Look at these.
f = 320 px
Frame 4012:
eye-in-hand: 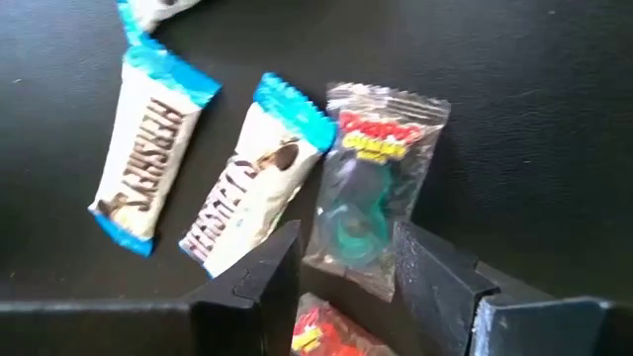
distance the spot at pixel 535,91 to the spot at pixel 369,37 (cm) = 5
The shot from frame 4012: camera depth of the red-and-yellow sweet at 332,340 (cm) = 13
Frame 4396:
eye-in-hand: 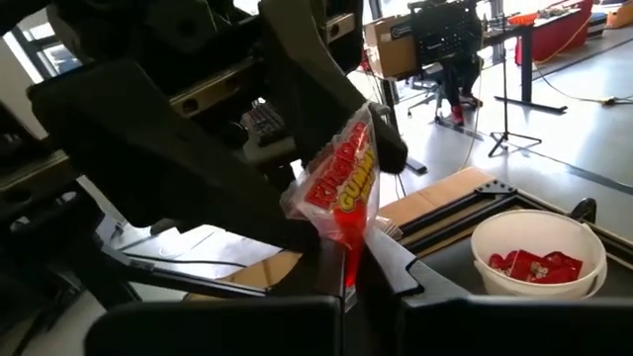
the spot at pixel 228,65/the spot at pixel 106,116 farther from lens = spot at pixel 228,65
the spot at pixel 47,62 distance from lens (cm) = 287
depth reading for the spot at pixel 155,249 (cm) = 270
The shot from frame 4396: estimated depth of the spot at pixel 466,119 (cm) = 314
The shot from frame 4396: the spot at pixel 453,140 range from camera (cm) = 289
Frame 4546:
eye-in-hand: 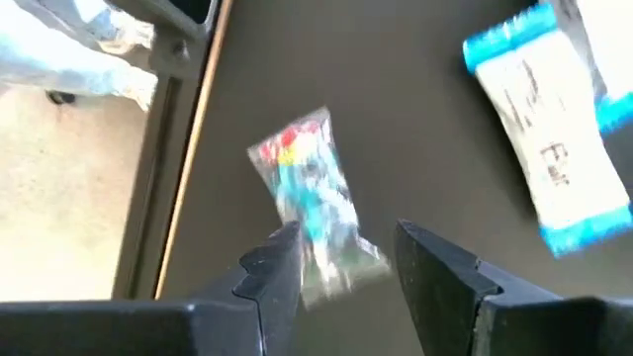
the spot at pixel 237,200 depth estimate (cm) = 15
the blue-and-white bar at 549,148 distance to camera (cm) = 13
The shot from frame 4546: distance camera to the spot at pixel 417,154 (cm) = 14
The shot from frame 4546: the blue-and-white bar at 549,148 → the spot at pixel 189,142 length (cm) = 15
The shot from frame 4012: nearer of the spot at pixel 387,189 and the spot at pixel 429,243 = spot at pixel 429,243
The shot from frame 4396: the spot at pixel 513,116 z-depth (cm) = 295
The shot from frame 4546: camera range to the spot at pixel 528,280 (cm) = 14
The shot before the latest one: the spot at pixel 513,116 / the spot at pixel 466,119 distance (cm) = 41
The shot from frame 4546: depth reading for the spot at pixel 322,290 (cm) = 14
